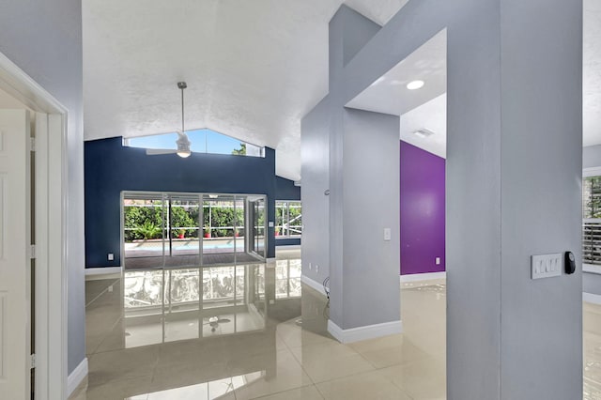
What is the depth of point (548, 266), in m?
1.55
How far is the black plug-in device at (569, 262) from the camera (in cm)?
162.3
